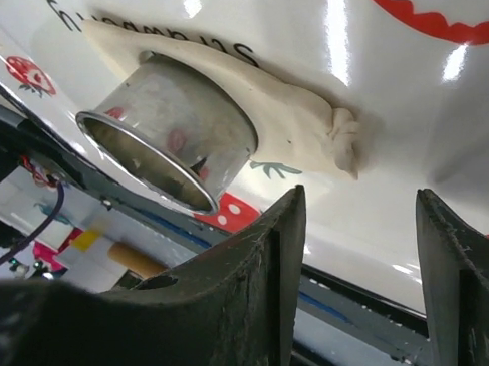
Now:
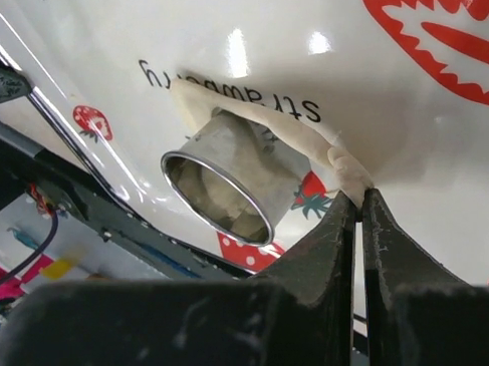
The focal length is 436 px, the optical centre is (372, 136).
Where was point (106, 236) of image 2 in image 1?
[107, 204]
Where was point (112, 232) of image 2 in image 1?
[111, 199]
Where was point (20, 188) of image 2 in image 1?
[12, 161]
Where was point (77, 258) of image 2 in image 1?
[101, 227]
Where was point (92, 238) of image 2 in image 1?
[101, 206]
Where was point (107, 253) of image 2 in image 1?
[122, 220]
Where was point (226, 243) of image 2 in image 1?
hidden
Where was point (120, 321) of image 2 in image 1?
on the gripper
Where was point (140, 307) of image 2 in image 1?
on the gripper
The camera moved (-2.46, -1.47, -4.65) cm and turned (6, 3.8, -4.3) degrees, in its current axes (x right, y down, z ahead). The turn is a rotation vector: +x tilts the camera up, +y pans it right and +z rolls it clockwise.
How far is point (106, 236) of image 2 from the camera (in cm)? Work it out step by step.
In image 1: (107, 204)
Lens distortion: small
Corrected for the turn = (107, 204) rotated by (-6, -3.8, 4.3) degrees = (53, 233)
Shift in x = 53 − 106 = -53 px
Pixels from centre = 53 − 372 = -319 px
Depth = (focal length × move right − pixels from centre × move ahead) / shift = (436 × (-2.46) − (-319) × (-4.65)) / (-53) = (-1072.56 − 1483.35) / (-53) = -2555.91 / (-53) = 48.2 cm
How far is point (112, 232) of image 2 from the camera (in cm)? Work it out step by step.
In image 1: (111, 199)
Lens distortion: small
Corrected for the turn = (111, 199) rotated by (-6, -3.8, 4.3) degrees = (58, 228)
Shift in x = 58 − 112 = -54 px
Pixels from centre = 58 − 372 = -314 px
Depth = (focal length × move right − pixels from centre × move ahead) / shift = (436 × (-2.46) − (-314) × (-4.65)) / (-54) = (-1072.56 − 1460.1) / (-54) = -2532.66 / (-54) = 46.9 cm
